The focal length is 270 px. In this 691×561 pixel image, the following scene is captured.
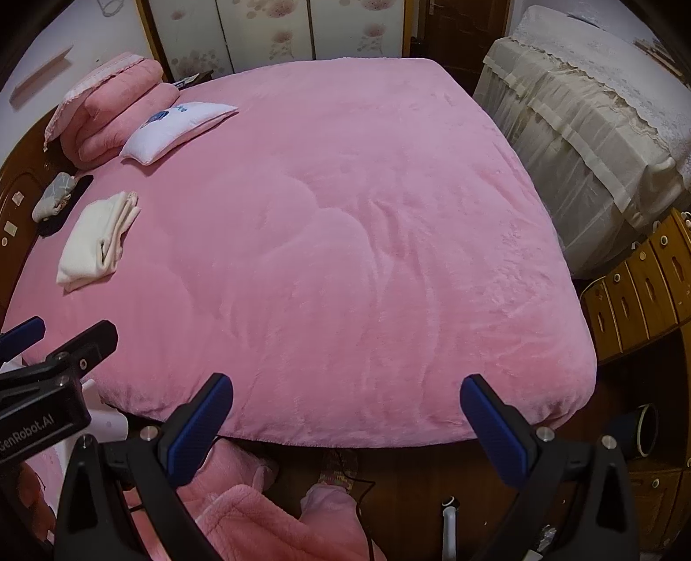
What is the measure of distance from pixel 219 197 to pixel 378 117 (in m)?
0.525

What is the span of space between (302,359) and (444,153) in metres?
0.596

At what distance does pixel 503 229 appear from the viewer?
0.485 metres

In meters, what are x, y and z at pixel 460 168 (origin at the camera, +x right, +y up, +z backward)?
(0.281, 0.279, -0.580)

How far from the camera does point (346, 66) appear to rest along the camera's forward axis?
1060 millimetres

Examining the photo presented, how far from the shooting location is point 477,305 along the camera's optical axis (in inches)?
16.23

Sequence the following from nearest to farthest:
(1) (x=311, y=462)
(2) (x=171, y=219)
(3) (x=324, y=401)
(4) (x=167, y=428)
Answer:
(4) (x=167, y=428) → (3) (x=324, y=401) → (2) (x=171, y=219) → (1) (x=311, y=462)

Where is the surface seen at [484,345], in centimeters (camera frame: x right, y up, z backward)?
(22.3, -10.1, -38.1)

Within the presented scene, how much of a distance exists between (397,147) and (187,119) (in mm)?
761

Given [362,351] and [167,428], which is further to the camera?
[362,351]

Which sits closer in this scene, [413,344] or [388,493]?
[413,344]

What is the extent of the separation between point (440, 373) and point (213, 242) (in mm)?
501

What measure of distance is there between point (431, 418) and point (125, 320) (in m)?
0.633

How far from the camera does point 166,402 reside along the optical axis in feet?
1.241

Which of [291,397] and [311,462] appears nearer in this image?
[291,397]

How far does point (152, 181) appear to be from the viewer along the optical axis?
675mm

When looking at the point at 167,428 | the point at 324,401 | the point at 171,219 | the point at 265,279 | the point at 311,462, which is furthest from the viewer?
the point at 311,462

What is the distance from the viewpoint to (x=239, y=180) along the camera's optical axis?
616mm

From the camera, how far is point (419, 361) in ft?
1.260

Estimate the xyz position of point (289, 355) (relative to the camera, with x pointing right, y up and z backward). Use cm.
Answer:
(-8.8, -11.6, -40.2)

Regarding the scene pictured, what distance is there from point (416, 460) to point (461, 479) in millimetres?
191

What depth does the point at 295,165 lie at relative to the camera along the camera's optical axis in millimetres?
626

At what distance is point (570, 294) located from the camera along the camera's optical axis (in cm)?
41.1
